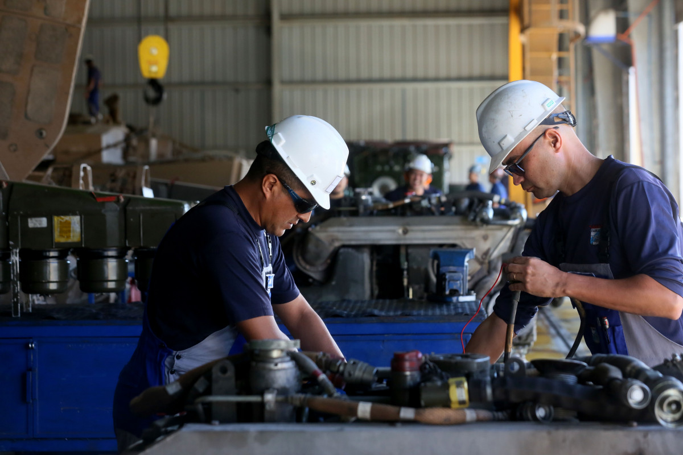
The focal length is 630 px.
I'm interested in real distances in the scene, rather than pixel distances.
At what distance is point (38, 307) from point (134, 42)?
11801 millimetres

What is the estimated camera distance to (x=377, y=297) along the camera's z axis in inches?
180

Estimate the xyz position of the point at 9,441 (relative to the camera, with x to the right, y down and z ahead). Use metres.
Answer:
(-1.57, 1.01, 2.99)

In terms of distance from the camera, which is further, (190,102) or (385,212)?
(190,102)

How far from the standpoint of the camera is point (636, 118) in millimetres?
11742

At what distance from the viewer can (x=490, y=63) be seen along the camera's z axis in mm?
13766

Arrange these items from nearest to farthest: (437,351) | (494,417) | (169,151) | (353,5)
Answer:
(494,417)
(437,351)
(169,151)
(353,5)

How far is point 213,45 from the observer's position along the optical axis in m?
13.9

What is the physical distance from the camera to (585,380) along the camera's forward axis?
1.29 meters

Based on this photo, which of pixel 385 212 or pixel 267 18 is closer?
pixel 385 212

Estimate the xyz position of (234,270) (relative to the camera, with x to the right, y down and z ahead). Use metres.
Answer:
(-0.26, 0.11, 1.55)

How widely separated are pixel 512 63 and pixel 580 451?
10368 mm

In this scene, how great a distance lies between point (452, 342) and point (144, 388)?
1699 mm

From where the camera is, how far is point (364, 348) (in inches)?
120

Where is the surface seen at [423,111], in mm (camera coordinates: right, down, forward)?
(1804, -2553, 13875)

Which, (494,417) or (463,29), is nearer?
(494,417)

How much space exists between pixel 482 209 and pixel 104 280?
247cm

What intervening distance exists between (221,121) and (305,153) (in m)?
12.7

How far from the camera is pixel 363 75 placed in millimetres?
13930

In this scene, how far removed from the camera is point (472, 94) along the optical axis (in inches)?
543

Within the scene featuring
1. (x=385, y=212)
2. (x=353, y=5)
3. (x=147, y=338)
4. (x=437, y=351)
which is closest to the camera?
(x=147, y=338)

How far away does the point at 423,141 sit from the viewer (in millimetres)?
9883

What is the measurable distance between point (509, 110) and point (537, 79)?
31.0 feet
